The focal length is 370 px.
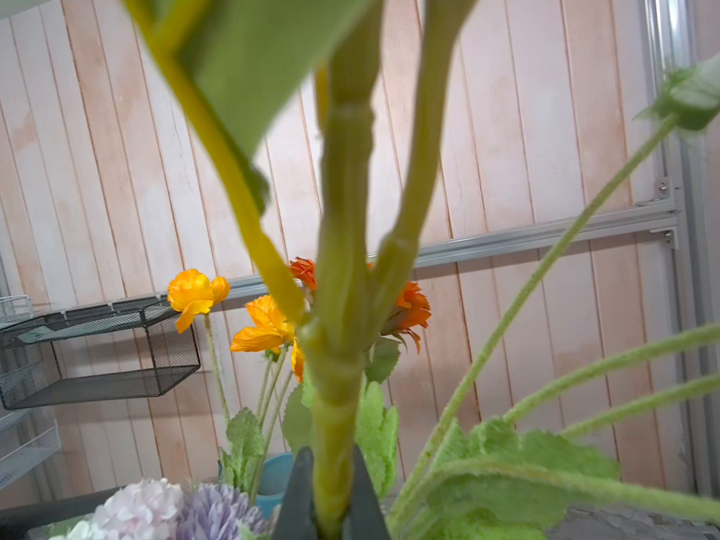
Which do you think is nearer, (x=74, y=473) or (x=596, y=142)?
(x=596, y=142)

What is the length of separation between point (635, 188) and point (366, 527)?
626 mm

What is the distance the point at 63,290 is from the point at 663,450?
3.556 ft

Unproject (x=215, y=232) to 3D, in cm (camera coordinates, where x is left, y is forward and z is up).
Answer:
(27.2, 65.4, 6.5)

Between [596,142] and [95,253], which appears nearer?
[596,142]

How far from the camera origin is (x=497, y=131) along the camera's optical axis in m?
0.565

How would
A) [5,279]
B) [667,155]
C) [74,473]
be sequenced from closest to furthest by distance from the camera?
[667,155] < [5,279] < [74,473]

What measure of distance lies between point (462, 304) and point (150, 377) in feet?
1.768

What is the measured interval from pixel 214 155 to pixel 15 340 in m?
0.772

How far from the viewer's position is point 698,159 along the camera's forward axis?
1.632 ft

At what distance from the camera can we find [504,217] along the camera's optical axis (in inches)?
22.95

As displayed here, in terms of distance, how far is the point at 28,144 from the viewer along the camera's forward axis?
2.179 feet

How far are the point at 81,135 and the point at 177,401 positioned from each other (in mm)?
525

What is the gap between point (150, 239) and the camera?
2.197ft

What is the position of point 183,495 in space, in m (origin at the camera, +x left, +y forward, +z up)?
(0.096, 0.192, -0.113)

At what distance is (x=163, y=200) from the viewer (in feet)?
2.153

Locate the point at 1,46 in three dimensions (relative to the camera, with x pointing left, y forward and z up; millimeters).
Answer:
(713, 641, 418)

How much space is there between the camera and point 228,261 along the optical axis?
2.159 feet

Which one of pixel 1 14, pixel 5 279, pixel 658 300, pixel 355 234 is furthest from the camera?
pixel 5 279

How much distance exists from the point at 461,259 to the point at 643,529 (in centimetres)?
39.5

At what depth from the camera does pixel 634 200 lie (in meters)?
0.546

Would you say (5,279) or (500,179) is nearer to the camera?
(500,179)

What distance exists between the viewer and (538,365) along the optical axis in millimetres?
608
